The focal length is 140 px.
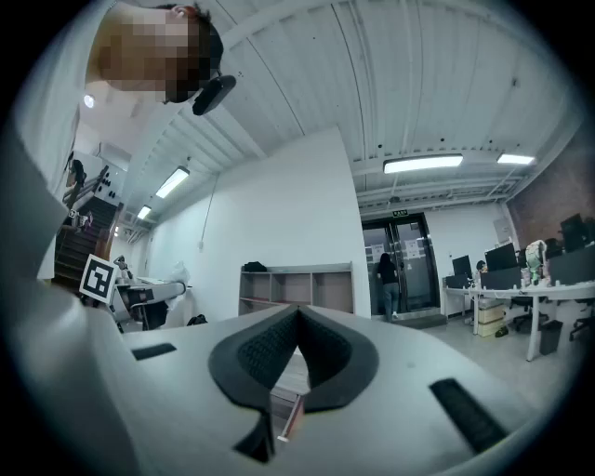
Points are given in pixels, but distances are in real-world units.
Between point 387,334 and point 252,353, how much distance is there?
72mm

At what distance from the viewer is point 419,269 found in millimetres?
2508

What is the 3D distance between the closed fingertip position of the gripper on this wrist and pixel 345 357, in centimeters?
5.9

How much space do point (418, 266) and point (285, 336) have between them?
3667 millimetres

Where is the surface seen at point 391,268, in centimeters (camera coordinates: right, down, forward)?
(202.8, 64.7, 269.4)

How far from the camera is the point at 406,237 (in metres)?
2.757

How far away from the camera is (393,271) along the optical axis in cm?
266.7

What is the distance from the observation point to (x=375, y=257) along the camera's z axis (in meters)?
2.901

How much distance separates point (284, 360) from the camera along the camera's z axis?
80mm

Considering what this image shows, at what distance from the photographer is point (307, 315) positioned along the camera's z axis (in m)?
0.093

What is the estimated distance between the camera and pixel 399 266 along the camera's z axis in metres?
2.685

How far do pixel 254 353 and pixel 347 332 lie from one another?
5.1cm

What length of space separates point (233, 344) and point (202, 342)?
1.6 cm

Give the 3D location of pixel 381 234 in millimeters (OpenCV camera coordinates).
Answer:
(1915, -84, 2959)

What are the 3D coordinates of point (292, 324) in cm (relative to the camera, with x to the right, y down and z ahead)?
(-0.4, 6.4, 9.4)

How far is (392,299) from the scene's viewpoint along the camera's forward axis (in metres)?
2.537

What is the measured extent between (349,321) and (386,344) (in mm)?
30

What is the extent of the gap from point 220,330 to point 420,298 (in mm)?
3742

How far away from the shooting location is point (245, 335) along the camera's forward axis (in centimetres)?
6.4
